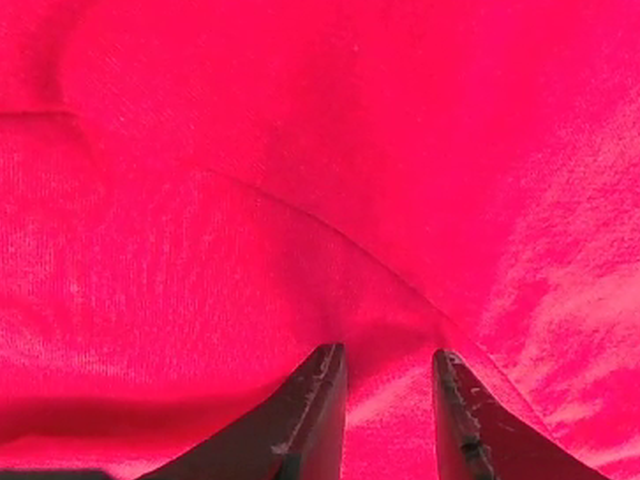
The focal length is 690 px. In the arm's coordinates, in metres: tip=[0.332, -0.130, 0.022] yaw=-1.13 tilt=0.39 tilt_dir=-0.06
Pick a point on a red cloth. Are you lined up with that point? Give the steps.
Red cloth: at (189, 115)
Where the gripper would land: (387, 360)
Error right in the image: about -0.035 m
Error up in the image: about 0.054 m
Image right, in the arm's axes = (cos(yaw), sin(yaw)) = (cos(-1.13), sin(-1.13)) = (0.427, -0.904)
Image up, in the arm's axes = (-sin(yaw), cos(yaw)) = (0.904, 0.427)
Move = error right * image right + error up * image up = -0.035 * (0.427, -0.904) + 0.054 * (0.904, 0.427) = (0.034, 0.055) m
Target = tip + move = (0.332, -0.130) + (0.034, 0.055) = (0.366, -0.075) m
Distance to move = sqrt(0.034^2 + 0.055^2) = 0.065 m
Lined up (within 0.02 m)? 0.065 >= 0.02, so no
